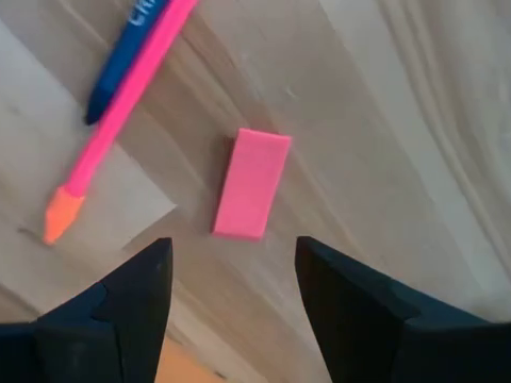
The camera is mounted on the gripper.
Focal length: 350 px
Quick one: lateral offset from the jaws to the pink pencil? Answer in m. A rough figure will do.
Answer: 0.06 m to the left
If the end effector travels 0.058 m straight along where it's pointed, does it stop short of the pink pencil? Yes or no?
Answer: no
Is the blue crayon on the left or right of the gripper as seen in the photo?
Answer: left
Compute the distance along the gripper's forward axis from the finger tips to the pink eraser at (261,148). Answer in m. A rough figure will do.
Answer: 0.04 m
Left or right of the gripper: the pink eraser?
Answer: right
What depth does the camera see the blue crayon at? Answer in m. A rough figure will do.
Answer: 0.12 m
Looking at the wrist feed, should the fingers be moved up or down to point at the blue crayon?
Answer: up
